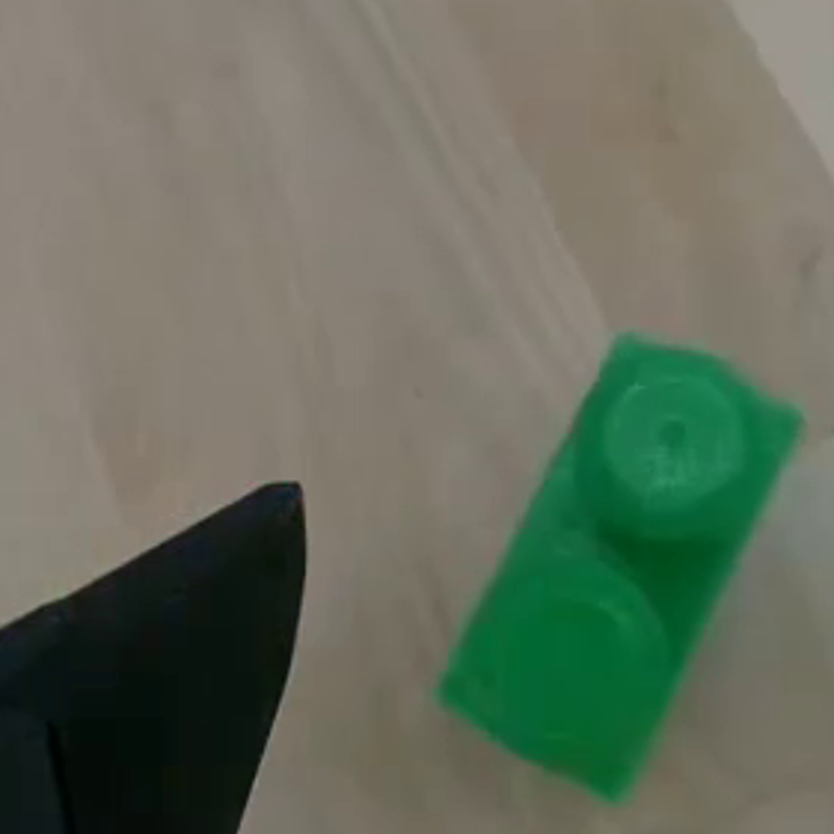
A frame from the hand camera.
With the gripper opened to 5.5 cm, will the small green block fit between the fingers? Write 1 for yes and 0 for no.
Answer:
1
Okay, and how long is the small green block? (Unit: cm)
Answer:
5.7
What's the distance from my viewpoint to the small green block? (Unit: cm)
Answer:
12.7
